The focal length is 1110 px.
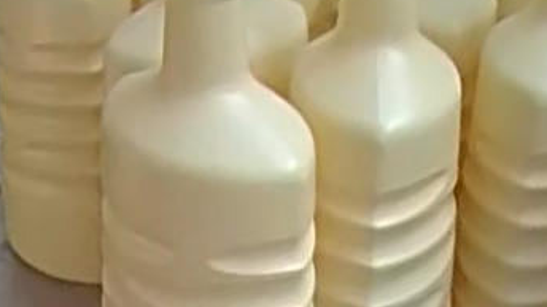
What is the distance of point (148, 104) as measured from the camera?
40.5 centimetres

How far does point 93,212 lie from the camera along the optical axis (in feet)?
1.890

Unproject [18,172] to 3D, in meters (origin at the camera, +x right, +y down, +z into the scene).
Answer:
(-0.132, 0.010, 0.570)

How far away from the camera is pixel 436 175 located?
0.437m

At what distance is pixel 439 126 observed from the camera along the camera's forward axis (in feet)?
1.411

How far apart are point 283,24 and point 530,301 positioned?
0.160 meters

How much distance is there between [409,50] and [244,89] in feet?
0.255

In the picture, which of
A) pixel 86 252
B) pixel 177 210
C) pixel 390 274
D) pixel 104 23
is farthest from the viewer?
pixel 86 252

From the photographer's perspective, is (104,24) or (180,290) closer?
(180,290)

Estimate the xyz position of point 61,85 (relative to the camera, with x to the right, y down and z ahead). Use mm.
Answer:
(-103, -33, 533)

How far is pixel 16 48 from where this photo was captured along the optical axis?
522 millimetres

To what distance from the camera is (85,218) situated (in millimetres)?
578

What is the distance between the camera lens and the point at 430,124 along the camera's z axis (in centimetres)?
42.5

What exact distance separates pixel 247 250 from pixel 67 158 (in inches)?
7.57

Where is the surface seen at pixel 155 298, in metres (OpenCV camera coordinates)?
(-0.045, 0.054, 0.419)

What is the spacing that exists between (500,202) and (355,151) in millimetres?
82

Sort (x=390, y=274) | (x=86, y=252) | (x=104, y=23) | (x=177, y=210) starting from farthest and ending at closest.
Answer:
1. (x=86, y=252)
2. (x=104, y=23)
3. (x=390, y=274)
4. (x=177, y=210)

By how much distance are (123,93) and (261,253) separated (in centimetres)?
8.3

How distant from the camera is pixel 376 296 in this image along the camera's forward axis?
0.444 m

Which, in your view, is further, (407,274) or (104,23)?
(104,23)

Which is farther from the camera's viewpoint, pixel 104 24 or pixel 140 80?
pixel 104 24

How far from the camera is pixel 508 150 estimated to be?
1.495 feet

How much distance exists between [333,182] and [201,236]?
5.6 cm
